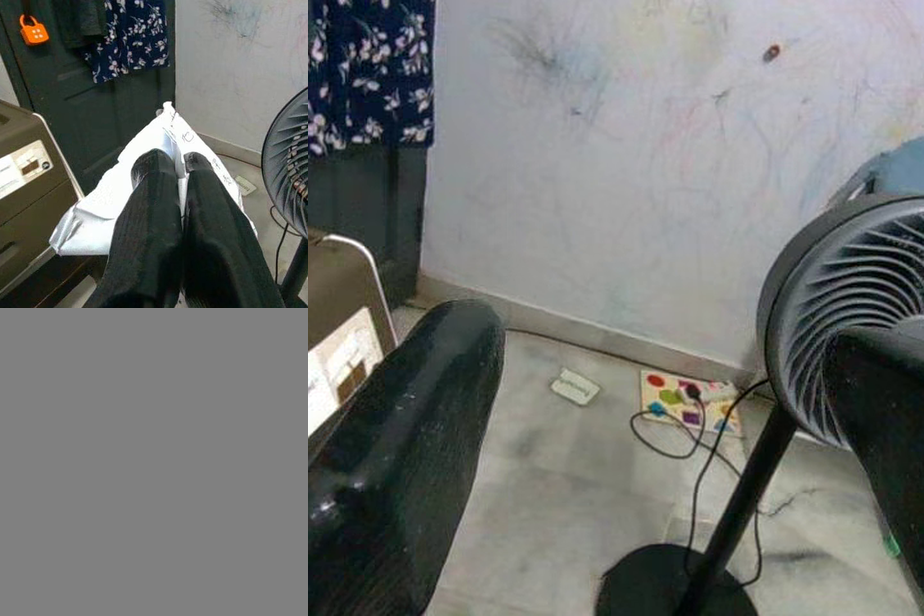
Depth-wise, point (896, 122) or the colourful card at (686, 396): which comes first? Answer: Point (896, 122)
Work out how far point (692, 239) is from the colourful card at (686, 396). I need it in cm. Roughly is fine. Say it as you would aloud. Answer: Forty centimetres
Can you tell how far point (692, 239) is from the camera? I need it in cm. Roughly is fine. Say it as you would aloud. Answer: One hundred twenty-four centimetres
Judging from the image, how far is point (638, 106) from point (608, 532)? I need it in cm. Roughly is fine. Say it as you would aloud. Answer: Eighty-seven centimetres
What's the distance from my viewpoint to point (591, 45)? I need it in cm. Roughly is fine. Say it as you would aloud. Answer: One hundred nine centimetres
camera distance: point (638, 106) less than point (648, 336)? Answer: Yes
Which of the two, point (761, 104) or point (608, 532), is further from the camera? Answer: Point (761, 104)
